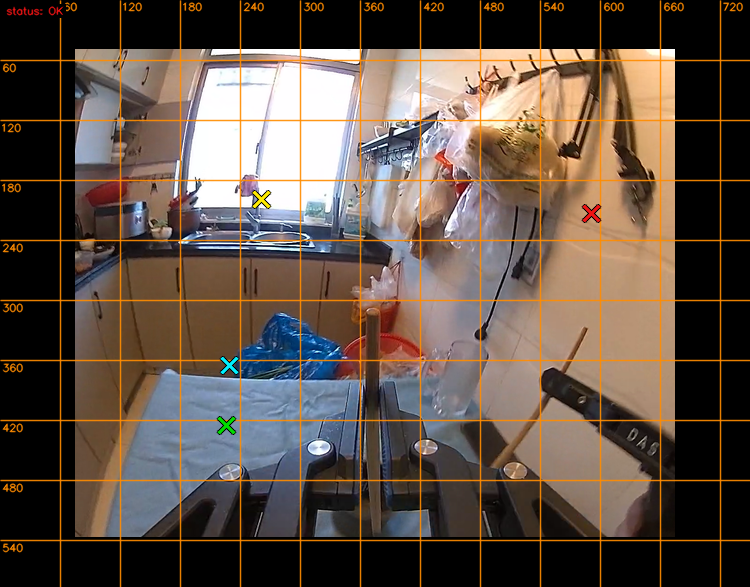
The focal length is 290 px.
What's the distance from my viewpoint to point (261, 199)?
178 cm

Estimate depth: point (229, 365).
145 cm

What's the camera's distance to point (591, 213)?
46 cm

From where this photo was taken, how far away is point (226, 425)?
42 cm

